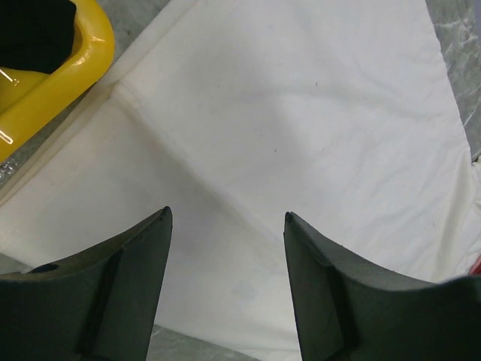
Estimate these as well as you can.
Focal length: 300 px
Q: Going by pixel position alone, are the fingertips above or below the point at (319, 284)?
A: Above.
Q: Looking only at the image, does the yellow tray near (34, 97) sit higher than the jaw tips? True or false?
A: True.
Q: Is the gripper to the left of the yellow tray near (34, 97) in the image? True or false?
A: False.
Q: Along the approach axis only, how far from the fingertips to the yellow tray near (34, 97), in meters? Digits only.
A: 0.014
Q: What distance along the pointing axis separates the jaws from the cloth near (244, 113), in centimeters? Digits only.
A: 10.5
